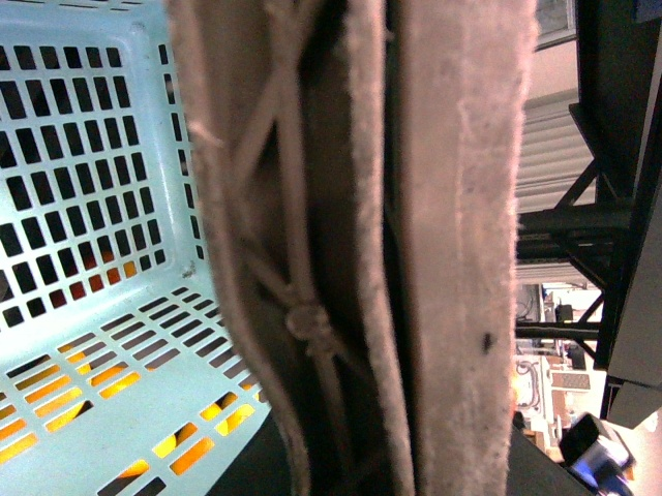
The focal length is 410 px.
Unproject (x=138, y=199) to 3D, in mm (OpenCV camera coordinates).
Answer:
(-150, -42, 321)

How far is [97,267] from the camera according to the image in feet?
1.001

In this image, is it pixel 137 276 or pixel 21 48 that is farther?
pixel 137 276

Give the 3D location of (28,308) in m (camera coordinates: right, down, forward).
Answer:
(-0.204, 0.037, 0.277)

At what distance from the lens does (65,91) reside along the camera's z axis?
26.8 centimetres

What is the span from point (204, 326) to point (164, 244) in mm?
82

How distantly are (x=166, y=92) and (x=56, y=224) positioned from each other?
0.390ft

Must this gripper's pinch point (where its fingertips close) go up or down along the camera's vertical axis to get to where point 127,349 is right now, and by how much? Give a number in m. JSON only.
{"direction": "down", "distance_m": 0.046}

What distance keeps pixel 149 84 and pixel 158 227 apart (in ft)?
0.361

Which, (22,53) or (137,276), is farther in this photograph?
(137,276)

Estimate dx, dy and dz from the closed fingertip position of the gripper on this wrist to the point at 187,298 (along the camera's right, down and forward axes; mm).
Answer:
(-125, 15, 233)

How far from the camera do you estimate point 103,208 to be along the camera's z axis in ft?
0.977

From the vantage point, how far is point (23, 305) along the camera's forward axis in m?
0.270

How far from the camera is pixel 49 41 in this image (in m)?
0.247

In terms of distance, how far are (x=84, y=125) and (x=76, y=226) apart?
0.070 meters

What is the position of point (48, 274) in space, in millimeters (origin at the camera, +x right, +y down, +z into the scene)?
(-194, 14, 281)

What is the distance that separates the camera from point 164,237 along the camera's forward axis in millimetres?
341

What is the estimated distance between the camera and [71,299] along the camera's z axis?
0.295m

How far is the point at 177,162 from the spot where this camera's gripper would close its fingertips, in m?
0.270

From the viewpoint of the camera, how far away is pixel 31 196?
10.35 inches

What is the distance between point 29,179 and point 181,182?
101 mm

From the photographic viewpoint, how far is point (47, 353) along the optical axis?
0.279m

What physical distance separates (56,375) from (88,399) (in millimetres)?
32
